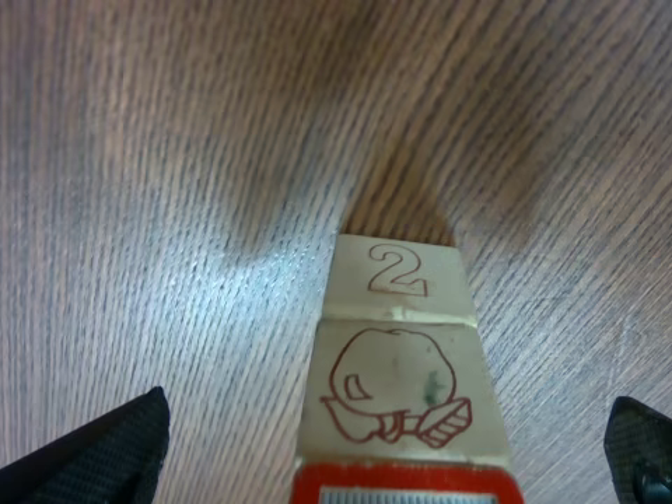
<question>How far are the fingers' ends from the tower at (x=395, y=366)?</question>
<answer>~22mm</answer>
